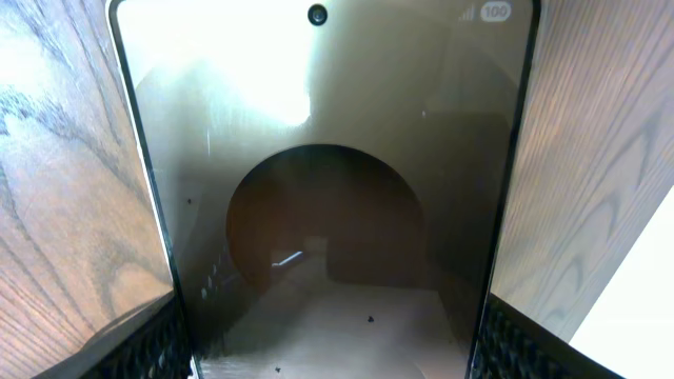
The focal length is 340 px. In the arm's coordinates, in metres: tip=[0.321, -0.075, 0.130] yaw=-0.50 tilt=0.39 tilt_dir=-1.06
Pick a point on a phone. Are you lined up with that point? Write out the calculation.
Phone: pixel (326, 111)
Where the gripper would land: (334, 307)
Offset right in the image ≈ 0.003 m
Offset up in the image ≈ 0.052 m
Image right, in the arm's axes = (cos(yaw), sin(yaw)) = (cos(-0.50), sin(-0.50)) = (0.878, -0.479)
Image up, in the arm's axes = (-sin(yaw), cos(yaw)) = (0.479, 0.878)
Move = offset right × image right + offset up × image up = 0.003 × (0.878, -0.479) + 0.052 × (0.479, 0.878) = (0.028, 0.044) m
Goal = tip + move = (0.321, -0.075) + (0.028, 0.044) = (0.349, -0.031) m
Distance to move = √(0.028² + 0.044²) = 0.052 m
Lined up (within 0.02 m)? 0.052 ≥ 0.02, so no
